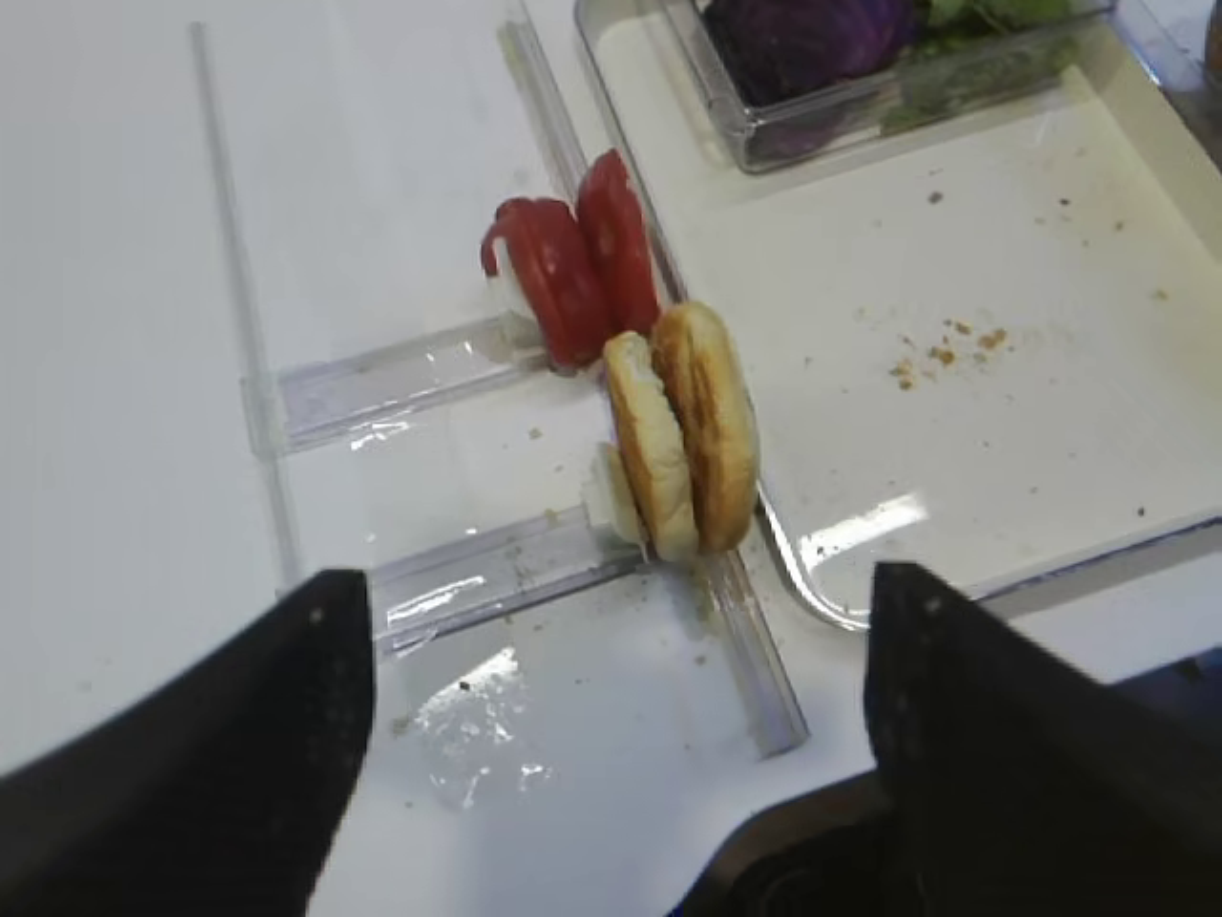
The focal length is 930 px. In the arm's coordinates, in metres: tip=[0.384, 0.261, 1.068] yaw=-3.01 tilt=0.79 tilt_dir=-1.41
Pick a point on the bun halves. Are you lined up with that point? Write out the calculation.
Bun halves: pixel (680, 451)
Going straight down, the gripper lands at: (628, 761)
Gap right in the picture ≈ 0.019 m
Gap up in the picture ≈ 0.091 m
Picture right, in the arm's axes = (cos(yaw), sin(yaw)) = (cos(-3.01), sin(-3.01)) = (-0.991, -0.131)
Picture up, in the arm's axes = (-sin(yaw), cos(yaw)) = (0.131, -0.991)
Move = gap right × picture right + gap up × picture up = 0.019 × (-0.991, -0.131) + 0.091 × (0.131, -0.991) = (-0.007, -0.093) m
Goal = tip + move = (0.384, 0.261) + (-0.007, -0.093) = (0.377, 0.168) m
Length of the move = √((-0.007)² + (-0.093)²) = 0.093 m
Lined up (within 0.02 m)? 0.093 ≥ 0.02, so no
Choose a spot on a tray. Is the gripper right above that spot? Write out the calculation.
Tray: pixel (995, 556)
Going straight down, the gripper lands at: (628, 761)
Gap right in the picture ≈ 0.149 m
Gap up in the picture ≈ 0.076 m
Picture right, in the arm's axes = (cos(yaw), sin(yaw)) = (cos(-3.01), sin(-3.01)) = (-0.991, -0.131)
Picture up, in the arm's axes = (-sin(yaw), cos(yaw)) = (0.131, -0.991)
Move = gap right × picture right + gap up × picture up = 0.149 × (-0.991, -0.131) + 0.076 × (0.131, -0.991) = (-0.138, -0.095) m
Goal = tip + move = (0.384, 0.261) + (-0.138, -0.095) = (0.246, 0.166) m
Length of the move = √((-0.138)² + (-0.095)²) = 0.168 m
Lined up (within 0.02 m)? 0.168 ≥ 0.02, so no
